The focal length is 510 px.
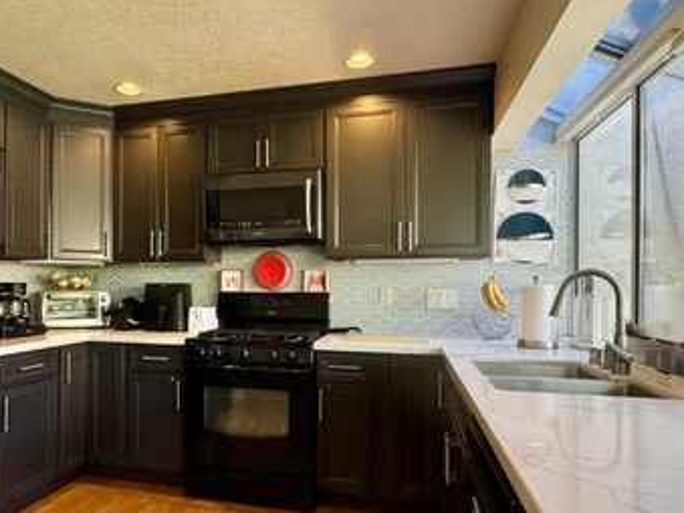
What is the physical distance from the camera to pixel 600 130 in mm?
3074

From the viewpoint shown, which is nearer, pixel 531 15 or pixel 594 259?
pixel 531 15

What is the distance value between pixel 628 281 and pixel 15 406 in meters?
3.05

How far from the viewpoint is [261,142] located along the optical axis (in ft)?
10.2

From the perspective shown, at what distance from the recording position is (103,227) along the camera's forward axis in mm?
3154

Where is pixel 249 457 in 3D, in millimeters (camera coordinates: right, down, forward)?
(-530, 1105, 2666)

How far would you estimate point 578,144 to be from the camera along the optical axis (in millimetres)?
3307

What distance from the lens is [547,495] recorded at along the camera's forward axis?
0.85m

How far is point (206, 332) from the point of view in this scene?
295cm

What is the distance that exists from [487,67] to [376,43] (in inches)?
27.9

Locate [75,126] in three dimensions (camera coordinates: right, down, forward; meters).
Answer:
(-1.74, -0.84, 3.07)

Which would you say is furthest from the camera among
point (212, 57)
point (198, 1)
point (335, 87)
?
point (335, 87)

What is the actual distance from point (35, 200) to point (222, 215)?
114 centimetres

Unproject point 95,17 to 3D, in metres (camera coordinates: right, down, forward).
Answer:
(-1.09, -1.03, 2.11)

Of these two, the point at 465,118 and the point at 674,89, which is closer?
the point at 674,89

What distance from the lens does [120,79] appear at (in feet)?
9.14

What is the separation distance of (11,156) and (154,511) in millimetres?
2143

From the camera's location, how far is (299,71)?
113 inches

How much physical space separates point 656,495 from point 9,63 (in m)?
3.12

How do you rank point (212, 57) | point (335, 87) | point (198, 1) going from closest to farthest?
point (198, 1)
point (212, 57)
point (335, 87)

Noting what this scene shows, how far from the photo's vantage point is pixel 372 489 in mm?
2653

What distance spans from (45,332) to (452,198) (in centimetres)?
252

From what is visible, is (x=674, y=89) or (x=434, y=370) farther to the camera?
(x=434, y=370)
